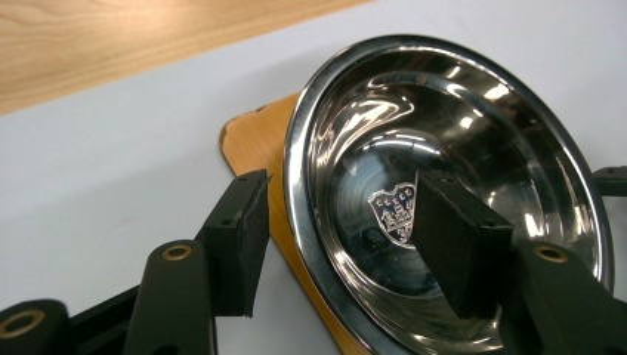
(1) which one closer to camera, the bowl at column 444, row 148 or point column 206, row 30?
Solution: bowl at column 444, row 148
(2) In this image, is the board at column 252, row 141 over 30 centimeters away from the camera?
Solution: no
